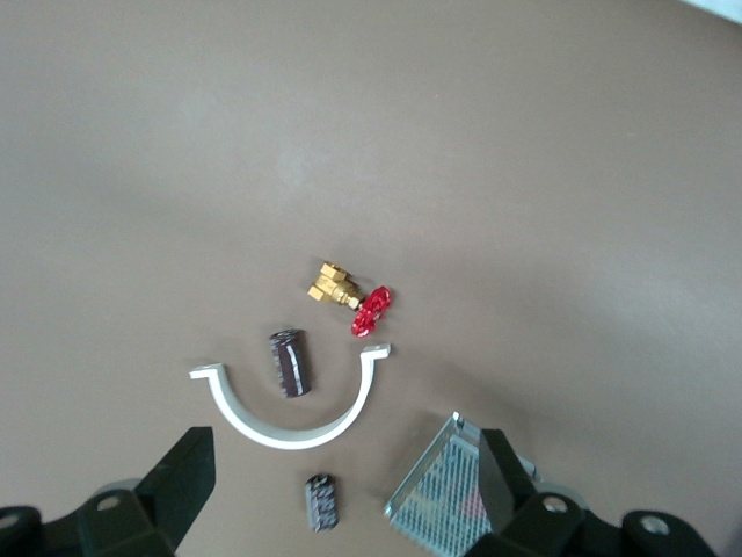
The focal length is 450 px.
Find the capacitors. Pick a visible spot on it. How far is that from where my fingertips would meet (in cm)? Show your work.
Where the fingertips would meet: at (346, 453), depth ≈ 16.4 cm
Capacitors: at (291, 364), depth ≈ 43.0 cm
Forward = object depth − fingertip depth = 43.0 − 16.4 = 26.6 cm
Right of the fingertips ≈ -6.9 cm
Down from the fingertips ≈ 1.6 cm
Distance = √(forward² + right² + down²) = √(26.6² + (-6.9)² + 1.6²) = 27.5 cm
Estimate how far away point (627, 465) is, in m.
0.437
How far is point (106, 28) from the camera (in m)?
0.428
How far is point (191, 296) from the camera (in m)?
0.457
